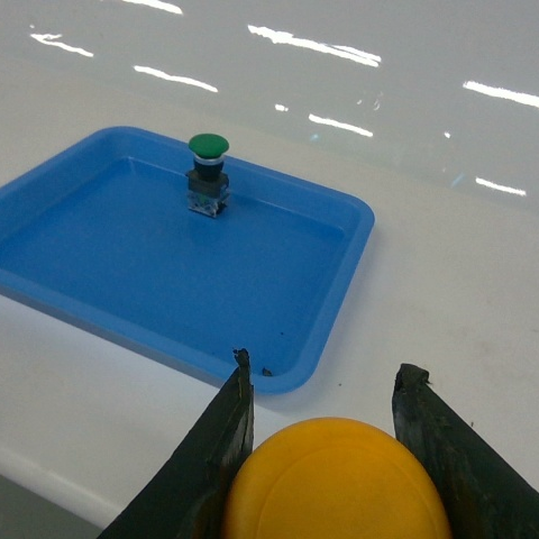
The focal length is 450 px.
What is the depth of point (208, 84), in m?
0.642
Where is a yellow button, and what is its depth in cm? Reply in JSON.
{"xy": [336, 483], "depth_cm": 6.9}
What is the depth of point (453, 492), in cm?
7.0
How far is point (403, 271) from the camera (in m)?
0.445
